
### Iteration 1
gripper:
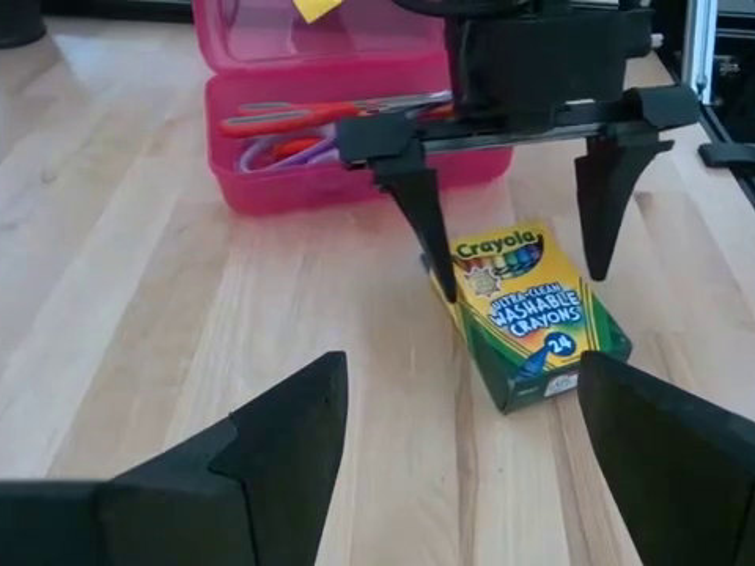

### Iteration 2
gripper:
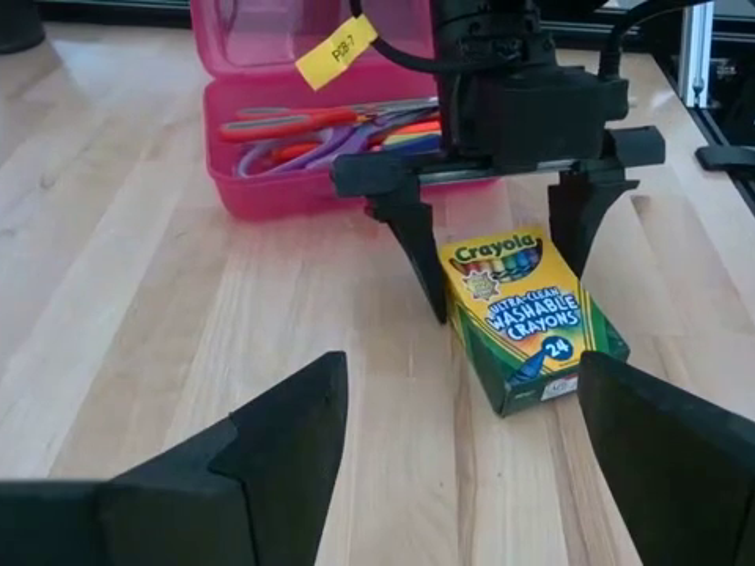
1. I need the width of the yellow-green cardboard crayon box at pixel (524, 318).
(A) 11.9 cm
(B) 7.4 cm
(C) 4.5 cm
B
